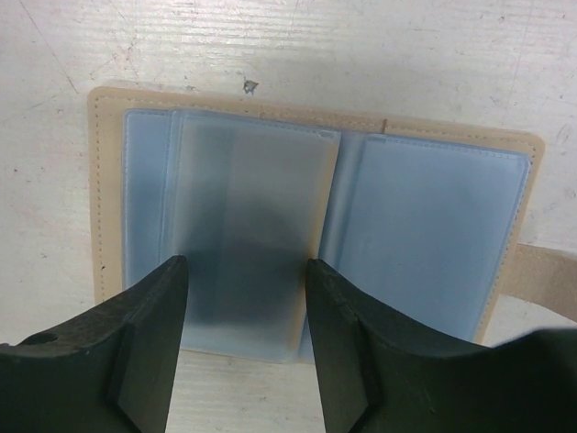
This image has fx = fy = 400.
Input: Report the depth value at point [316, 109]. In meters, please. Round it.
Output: Maybe 0.14 m.
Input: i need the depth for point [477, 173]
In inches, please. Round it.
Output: About 6 in from the camera.
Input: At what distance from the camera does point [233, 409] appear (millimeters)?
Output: Roughly 182 mm from the viewpoint.
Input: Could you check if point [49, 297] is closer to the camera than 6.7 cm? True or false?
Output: false
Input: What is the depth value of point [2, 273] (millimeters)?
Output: Maybe 153 mm.
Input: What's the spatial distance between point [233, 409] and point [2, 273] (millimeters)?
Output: Around 117 mm, point to point.
